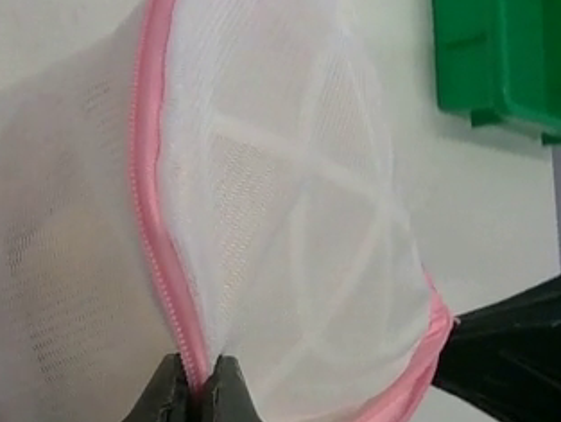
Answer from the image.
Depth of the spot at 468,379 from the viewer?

26.4 centimeters.

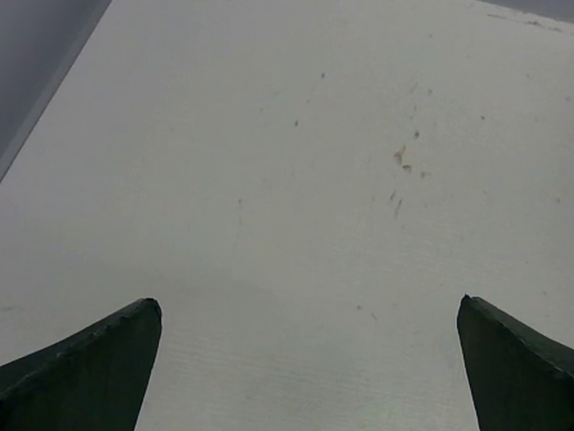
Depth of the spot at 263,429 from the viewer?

32.2 centimeters.

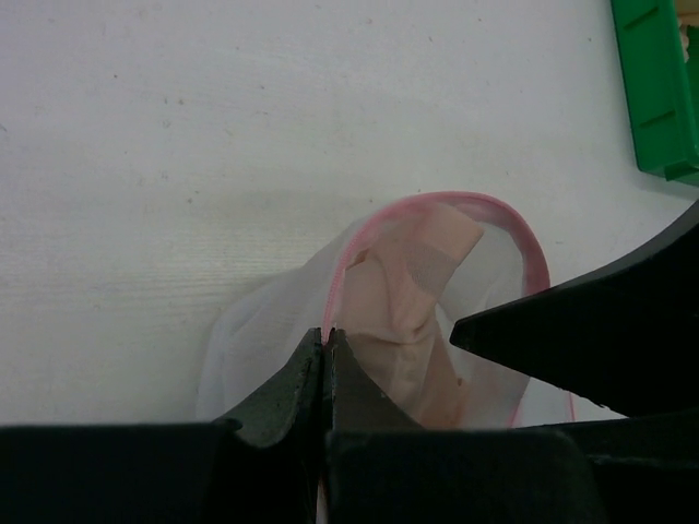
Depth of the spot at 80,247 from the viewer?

20.5 centimeters.

